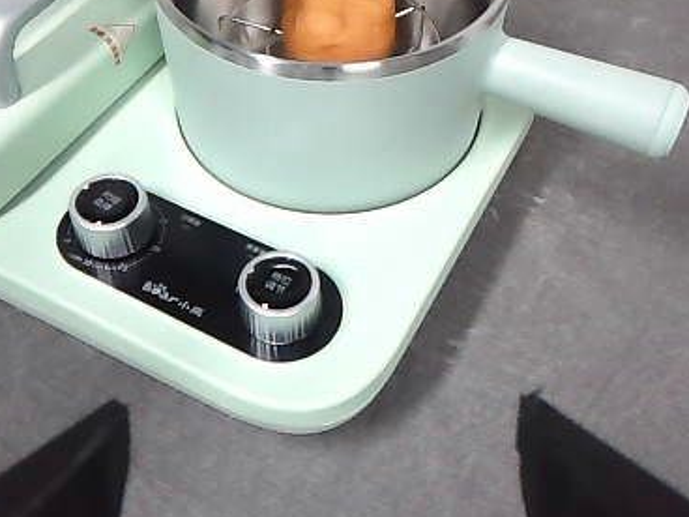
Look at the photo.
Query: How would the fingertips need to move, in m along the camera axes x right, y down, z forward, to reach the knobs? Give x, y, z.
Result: (-0.018, 0.001, 0.209)
